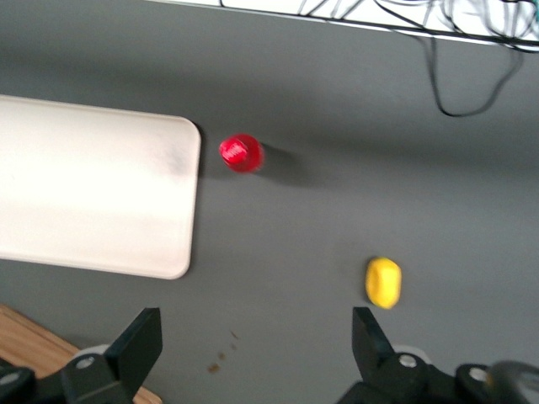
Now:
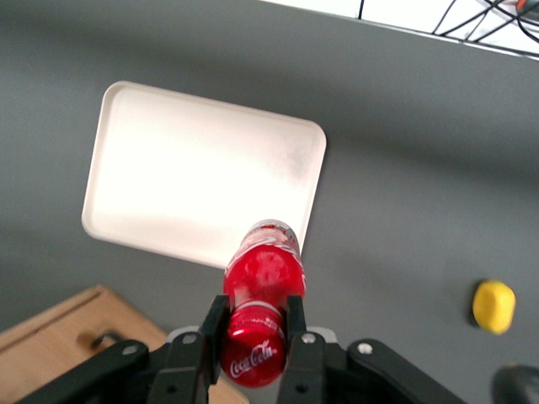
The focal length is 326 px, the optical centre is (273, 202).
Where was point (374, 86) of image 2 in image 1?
[243, 74]
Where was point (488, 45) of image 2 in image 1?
[354, 21]
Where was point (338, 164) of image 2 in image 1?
[217, 157]
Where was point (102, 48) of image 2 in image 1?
out of view
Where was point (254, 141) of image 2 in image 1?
[130, 142]
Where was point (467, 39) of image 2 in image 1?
[333, 18]
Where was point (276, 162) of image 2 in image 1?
[155, 161]
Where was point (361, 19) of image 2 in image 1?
[226, 7]
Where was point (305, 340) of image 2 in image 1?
on the gripper
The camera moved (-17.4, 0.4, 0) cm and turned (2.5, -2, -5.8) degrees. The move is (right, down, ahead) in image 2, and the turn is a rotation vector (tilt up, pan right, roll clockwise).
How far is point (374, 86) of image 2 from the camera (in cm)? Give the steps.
Match in image 1: (243, 74)
Lens distortion: small
Corrected for the turn = (243, 74) rotated by (-2.5, 2, 5.8) degrees = (267, 89)
Shift in x = 267 - 374 = -107 px
Pixels from centre = 267 - 273 = -6 px
Depth = (focal length * move right - pixels from centre * move ahead) / shift = (326 * (-17.4) - (-6) * 0) / (-107) = (-5672.4 - 0) / (-107) = -5672.4 / (-107) = 53.0 cm
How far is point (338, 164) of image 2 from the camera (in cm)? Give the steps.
Match in image 1: (217, 157)
Lens distortion: small
Corrected for the turn = (217, 157) rotated by (-2.5, 2, 5.8) degrees = (233, 167)
Shift in x = 233 - 338 = -105 px
Pixels from centre = 233 - 273 = -40 px
Depth = (focal length * move right - pixels from centre * move ahead) / shift = (326 * (-17.4) - (-40) * 0) / (-105) = (-5672.4 - 0) / (-105) = -5672.4 / (-105) = 54.0 cm
